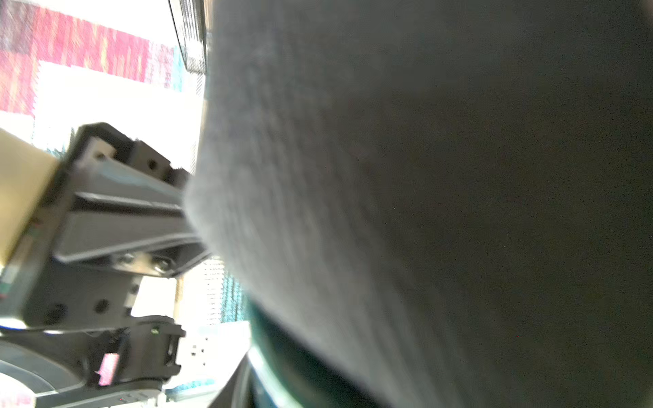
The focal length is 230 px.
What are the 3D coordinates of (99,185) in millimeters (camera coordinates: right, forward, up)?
(-108, 111, 7)

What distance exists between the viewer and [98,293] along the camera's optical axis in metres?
0.11

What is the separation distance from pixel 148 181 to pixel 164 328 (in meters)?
0.35

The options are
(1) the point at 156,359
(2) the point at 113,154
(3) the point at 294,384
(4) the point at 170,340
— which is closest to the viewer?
(3) the point at 294,384

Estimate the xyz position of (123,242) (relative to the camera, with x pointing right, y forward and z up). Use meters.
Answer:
(-0.092, 0.106, -0.018)

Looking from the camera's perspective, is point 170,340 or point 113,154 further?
point 170,340

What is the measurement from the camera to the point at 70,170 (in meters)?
0.12

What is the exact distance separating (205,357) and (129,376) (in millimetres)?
129

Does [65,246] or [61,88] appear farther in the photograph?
[61,88]

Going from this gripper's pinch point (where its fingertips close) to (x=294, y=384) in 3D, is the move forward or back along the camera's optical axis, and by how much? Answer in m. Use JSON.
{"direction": "back", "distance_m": 0.041}

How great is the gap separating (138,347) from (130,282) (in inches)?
12.40

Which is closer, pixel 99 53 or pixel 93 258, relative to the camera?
pixel 93 258

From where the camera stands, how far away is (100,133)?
0.13 meters

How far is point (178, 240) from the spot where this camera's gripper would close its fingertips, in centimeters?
8.2

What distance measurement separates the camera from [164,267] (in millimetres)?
136

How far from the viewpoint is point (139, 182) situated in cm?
11.7

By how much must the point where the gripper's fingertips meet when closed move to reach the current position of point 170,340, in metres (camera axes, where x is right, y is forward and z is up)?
(-0.242, 0.269, -0.155)

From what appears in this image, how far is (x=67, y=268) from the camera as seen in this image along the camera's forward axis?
0.340 ft

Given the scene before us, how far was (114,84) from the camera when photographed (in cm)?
64.5

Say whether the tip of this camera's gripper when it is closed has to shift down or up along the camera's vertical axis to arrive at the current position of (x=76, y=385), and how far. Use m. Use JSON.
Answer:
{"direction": "down", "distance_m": 0.154}

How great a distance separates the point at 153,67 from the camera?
26.92 inches

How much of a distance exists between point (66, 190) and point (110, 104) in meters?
0.76

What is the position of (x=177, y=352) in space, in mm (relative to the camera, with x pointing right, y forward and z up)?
(-239, 376, -230)

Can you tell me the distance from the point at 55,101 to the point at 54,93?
19mm

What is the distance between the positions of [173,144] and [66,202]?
2.323 ft

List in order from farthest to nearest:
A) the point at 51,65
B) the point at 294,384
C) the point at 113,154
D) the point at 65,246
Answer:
the point at 51,65
the point at 113,154
the point at 65,246
the point at 294,384

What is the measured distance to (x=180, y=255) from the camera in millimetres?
142
